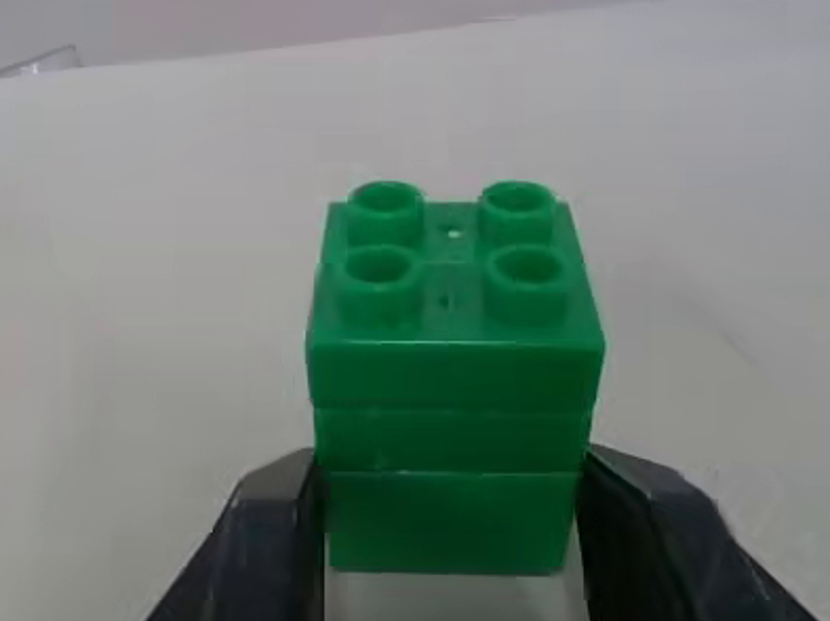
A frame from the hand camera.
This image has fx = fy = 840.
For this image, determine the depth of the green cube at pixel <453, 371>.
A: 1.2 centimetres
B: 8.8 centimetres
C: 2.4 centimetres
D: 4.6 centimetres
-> B: 8.8 centimetres
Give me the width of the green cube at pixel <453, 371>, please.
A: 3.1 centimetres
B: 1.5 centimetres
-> A: 3.1 centimetres
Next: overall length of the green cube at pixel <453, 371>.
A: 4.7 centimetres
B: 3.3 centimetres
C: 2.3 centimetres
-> A: 4.7 centimetres
